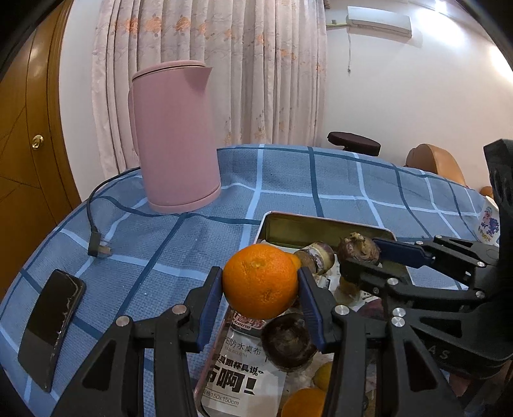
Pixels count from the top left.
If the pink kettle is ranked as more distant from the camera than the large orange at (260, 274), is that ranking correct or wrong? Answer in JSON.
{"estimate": "correct"}

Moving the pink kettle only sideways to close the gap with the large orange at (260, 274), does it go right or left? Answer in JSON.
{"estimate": "right"}

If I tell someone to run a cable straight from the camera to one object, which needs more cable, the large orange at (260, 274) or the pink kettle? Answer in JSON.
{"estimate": "the pink kettle"}

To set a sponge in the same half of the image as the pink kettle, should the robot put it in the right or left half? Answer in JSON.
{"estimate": "left"}

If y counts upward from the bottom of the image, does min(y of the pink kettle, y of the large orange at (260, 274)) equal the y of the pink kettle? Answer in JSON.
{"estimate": "no"}

